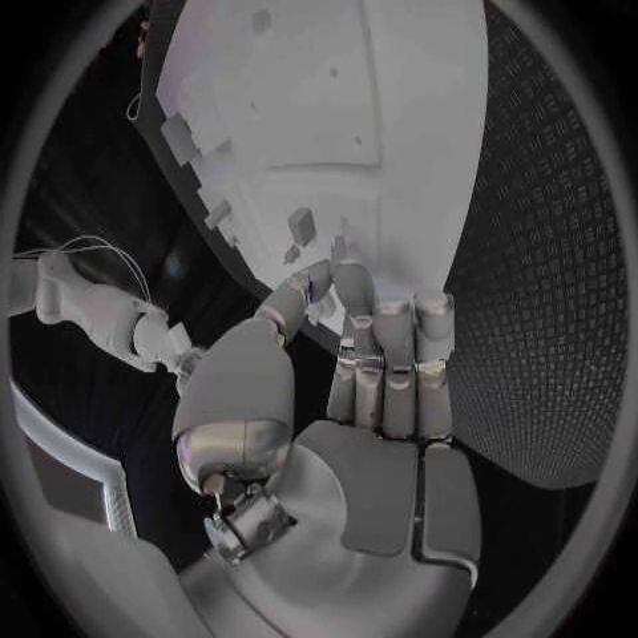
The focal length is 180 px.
Operator: How much distance separates the camera from the spot at (x=258, y=133)?
Robot: Around 10.5cm
Operator: Find the distance between the spot at (x=334, y=200) and the spot at (x=274, y=192).
Robot: Around 6.5cm
Operator: Let me know the depth of the spot at (x=334, y=200).
Robot: Around 11.1cm
Operator: Compute the depth of the spot at (x=310, y=215) in camera coordinates.
Robot: Around 13.3cm
Operator: Which one is less deep in the scene, the spot at (x=351, y=137) or the spot at (x=274, y=192)?
Robot: The spot at (x=351, y=137)
